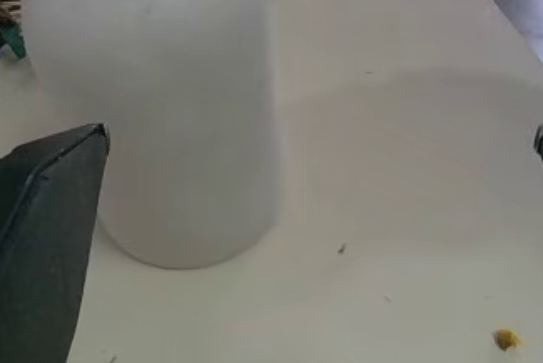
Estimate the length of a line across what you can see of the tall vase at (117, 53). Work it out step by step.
Actual size ≈ 7.4 cm
Opposite edges: (34, 64), (266, 36)
Size in the image = sqrt((266 - 34)^2 + (64 - 36)^2) = 234 px
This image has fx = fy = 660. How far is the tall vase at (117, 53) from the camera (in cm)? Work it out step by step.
Distance = focal length * actual size / size in the image = 660 * 7.4 / 234 = 20.9 cm
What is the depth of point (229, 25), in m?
0.20
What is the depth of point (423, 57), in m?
0.33
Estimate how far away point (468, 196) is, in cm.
26.0
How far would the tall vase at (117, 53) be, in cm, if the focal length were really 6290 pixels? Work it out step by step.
Distance = focal length * actual size / size in the image = 6290 * 7.4 / 234 = 198.9 cm
